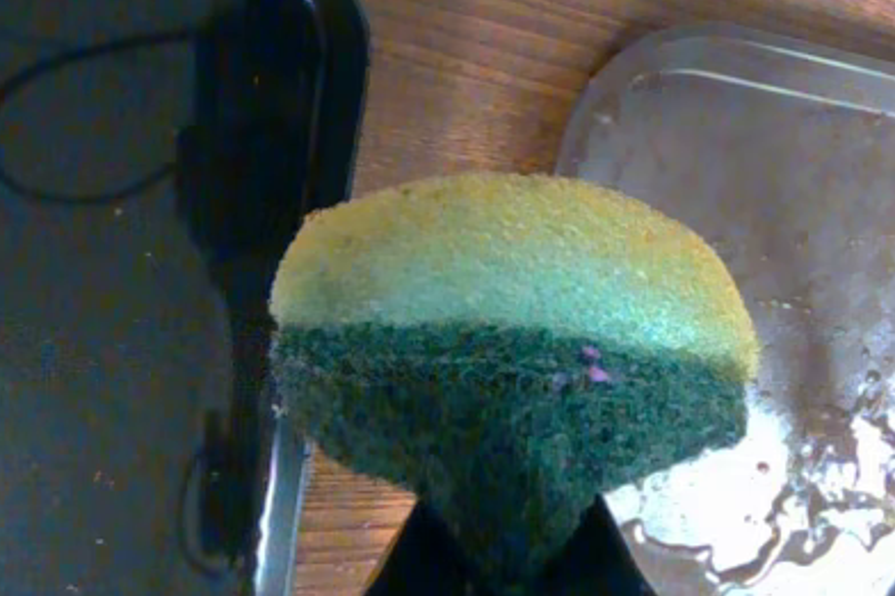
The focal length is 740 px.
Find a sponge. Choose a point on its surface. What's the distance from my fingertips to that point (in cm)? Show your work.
Where the fingertips would meet: pixel (510, 471), depth: about 9.5 cm
Sponge: pixel (519, 348), depth: about 7.4 cm
Forward = object depth - fingertip depth = 7.4 - 9.5 = -2.1 cm
Right of the fingertips: about 0.1 cm
Down from the fingertips: about -2.0 cm
Distance = sqrt(forward^2 + right^2 + down^2) = sqrt((-2.1)^2 + 0.1^2 + (-2.0)^2) = 2.9 cm
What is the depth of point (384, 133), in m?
0.216
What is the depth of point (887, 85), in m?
0.255
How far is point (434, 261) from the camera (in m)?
0.078
